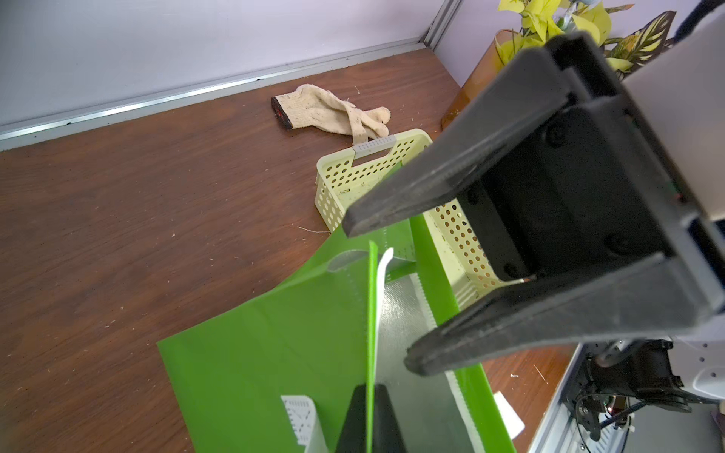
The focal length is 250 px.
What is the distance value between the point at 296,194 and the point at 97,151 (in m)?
0.252

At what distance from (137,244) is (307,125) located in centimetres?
29.3

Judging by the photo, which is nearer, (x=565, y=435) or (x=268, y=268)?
(x=268, y=268)

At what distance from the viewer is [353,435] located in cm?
6.9

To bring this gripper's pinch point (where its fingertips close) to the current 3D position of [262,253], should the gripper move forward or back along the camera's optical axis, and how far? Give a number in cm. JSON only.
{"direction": "forward", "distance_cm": 25.6}

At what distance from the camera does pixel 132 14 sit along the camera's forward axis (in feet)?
0.977

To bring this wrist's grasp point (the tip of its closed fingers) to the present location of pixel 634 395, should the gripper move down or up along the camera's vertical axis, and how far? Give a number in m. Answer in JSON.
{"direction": "down", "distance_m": 0.177}

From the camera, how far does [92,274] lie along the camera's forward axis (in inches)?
11.11

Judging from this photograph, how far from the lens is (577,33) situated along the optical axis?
91 mm

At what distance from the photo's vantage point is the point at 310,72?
19.58 inches

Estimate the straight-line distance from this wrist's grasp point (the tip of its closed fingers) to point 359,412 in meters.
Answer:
0.018

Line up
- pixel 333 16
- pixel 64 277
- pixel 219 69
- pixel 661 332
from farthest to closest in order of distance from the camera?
1. pixel 333 16
2. pixel 219 69
3. pixel 64 277
4. pixel 661 332

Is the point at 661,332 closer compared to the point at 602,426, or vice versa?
the point at 661,332

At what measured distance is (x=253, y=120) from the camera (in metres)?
0.419

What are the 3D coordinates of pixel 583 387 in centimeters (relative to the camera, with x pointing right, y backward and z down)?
(40.3, -46.1, 24.1)

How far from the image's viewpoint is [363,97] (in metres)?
0.527

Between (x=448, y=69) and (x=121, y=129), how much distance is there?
72.0 cm

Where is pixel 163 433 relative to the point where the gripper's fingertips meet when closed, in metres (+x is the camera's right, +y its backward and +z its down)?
(-0.204, -0.163, 0.129)

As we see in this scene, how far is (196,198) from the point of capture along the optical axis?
34.7 centimetres

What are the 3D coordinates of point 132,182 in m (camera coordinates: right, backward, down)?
(-0.298, -0.329, -0.077)

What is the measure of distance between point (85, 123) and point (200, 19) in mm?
198

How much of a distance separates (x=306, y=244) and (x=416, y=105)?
0.414m

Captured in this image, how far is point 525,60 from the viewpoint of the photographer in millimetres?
82

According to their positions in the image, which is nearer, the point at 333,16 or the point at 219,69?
the point at 219,69

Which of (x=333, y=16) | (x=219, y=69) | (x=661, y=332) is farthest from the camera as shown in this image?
(x=333, y=16)

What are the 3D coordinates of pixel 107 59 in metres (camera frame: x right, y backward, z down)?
(-0.318, -0.317, -0.218)

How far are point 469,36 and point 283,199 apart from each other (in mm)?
608
